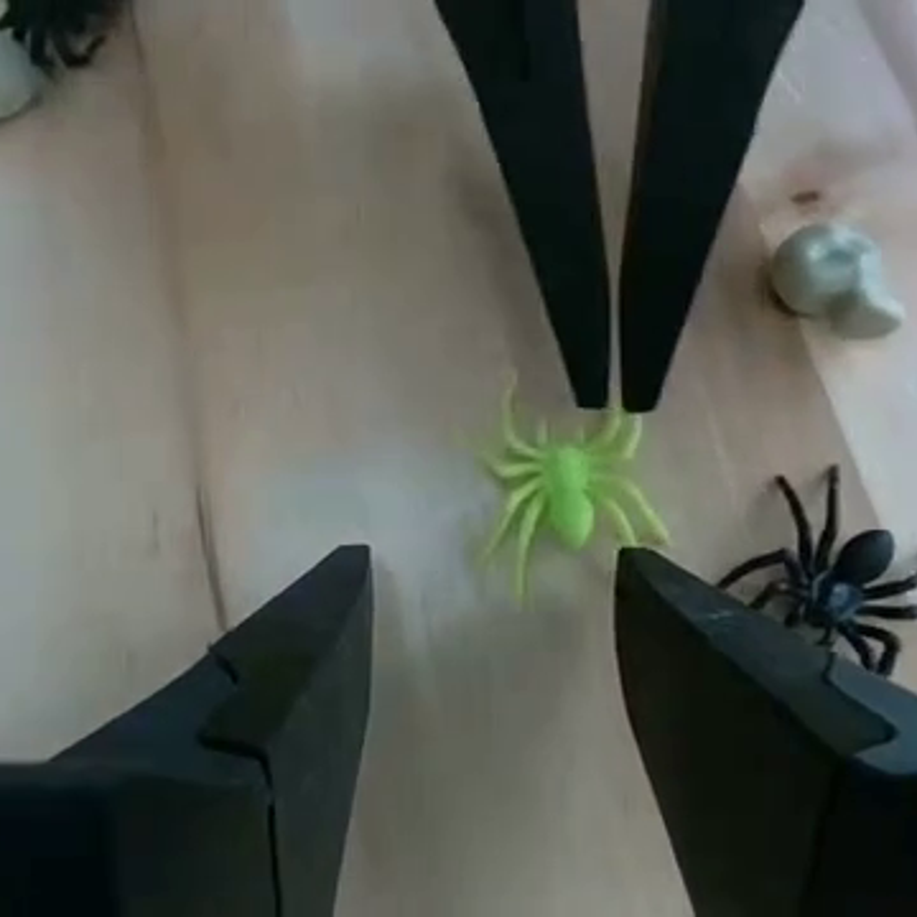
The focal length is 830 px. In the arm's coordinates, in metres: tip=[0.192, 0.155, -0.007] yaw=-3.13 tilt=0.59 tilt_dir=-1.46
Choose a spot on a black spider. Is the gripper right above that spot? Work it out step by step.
Black spider: pixel (841, 574)
Going straight down, the gripper lands at: (509, 598)
Gap right in the picture ≈ 0.045 m
Gap up in the picture ≈ 0.003 m
Picture right, in the arm's axes = (cos(yaw), sin(yaw)) = (cos(-3.13), sin(-3.13)) = (-1.000, -0.012)
Picture up, in the arm's axes = (-sin(yaw), cos(yaw)) = (0.012, -1.000)
Move = gap right · picture right + gap up · picture up = 0.045 · (-1.000, -0.012) + 0.003 · (0.012, -1.000) = (-0.045, -0.004) m
Target = tip + move = (0.192, 0.155) + (-0.045, -0.004) = (0.147, 0.151) m
Distance to move = √((-0.045)² + (-0.004)²) = 0.045 m
Lined up (within 0.02 m)? 0.045 ≥ 0.02, so no
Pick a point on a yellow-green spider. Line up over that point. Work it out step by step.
Yellow-green spider: pixel (564, 490)
Going straight down, the gripper lands at: (509, 598)
Gap right in the picture ≈ 0.008 m
Gap up in the picture ≈ 0.016 m
Picture right, in the arm's axes = (cos(yaw), sin(yaw)) = (cos(-3.13), sin(-3.13)) = (-1.000, -0.012)
Picture up, in the arm's axes = (-sin(yaw), cos(yaw)) = (0.012, -1.000)
Move = gap right · picture right + gap up · picture up = 0.008 · (-1.000, -0.012) + 0.016 · (0.012, -1.000) = (-0.008, -0.016) m
Target = tip + move = (0.192, 0.155) + (-0.008, -0.016) = (0.184, 0.139) m
Distance to move = √((-0.008)² + (-0.016)²) = 0.018 m
Lined up already (within 0.02 m)? 0.018 < 0.02, so yes
